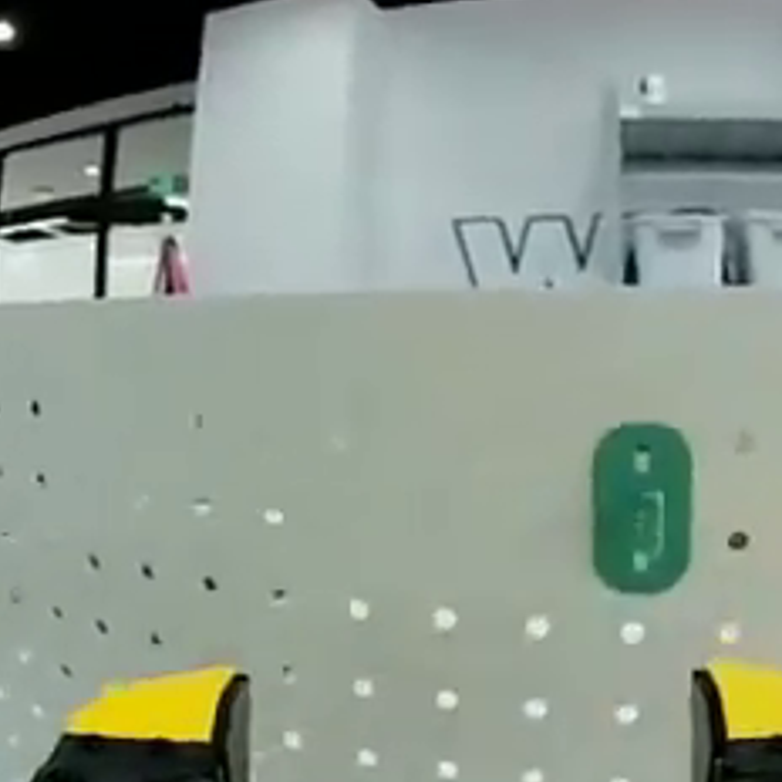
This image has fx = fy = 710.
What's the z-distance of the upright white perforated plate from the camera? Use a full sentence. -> The camera is 0.191 m from the upright white perforated plate.
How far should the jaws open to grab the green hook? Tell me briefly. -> It measures about 0.028 m.
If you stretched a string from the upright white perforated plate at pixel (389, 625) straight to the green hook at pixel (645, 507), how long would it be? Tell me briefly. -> Around 0.079 m.
